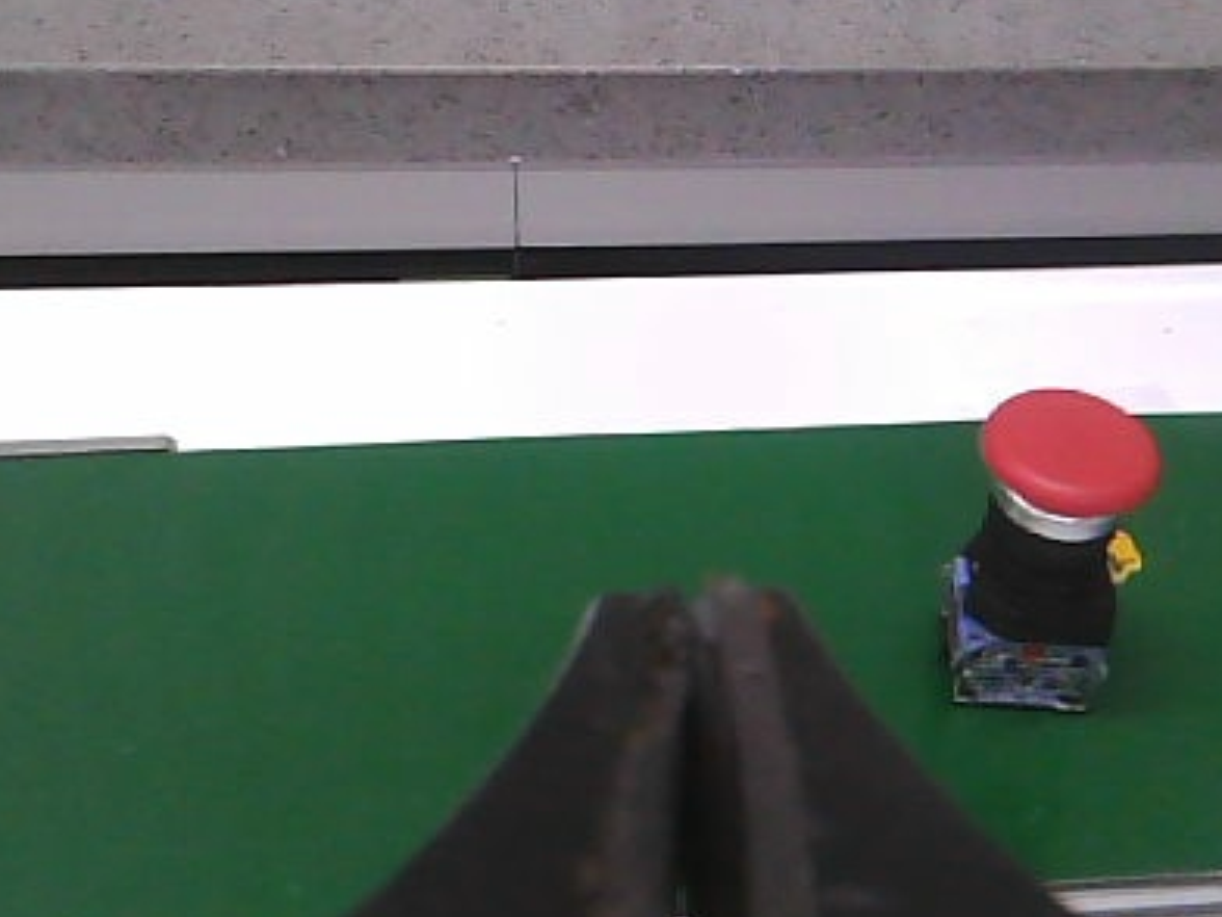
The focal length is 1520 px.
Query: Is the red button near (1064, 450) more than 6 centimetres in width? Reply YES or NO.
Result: NO
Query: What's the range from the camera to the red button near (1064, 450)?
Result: About 34.0 centimetres
